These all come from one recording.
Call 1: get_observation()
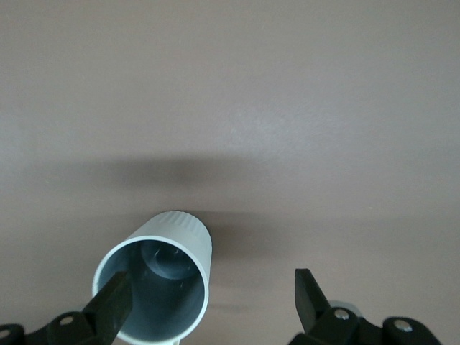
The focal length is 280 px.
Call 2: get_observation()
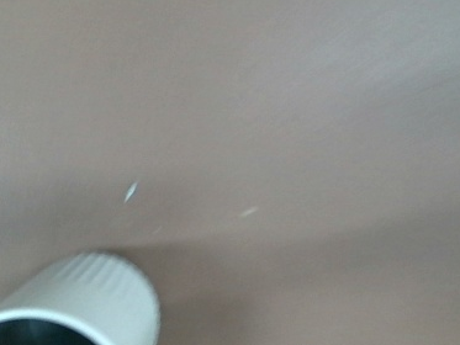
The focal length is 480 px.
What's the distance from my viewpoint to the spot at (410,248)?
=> approximately 0.272 m
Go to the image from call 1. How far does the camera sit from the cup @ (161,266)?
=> approximately 0.273 m
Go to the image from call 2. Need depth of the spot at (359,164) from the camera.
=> approximately 0.266 m
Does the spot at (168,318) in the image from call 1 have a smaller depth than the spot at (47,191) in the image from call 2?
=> yes
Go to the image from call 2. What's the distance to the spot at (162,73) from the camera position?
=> approximately 0.259 m
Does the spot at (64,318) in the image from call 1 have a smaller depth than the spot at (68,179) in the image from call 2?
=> yes
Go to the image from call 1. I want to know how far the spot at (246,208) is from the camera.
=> approximately 0.283 m
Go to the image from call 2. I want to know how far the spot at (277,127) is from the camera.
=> approximately 0.263 m
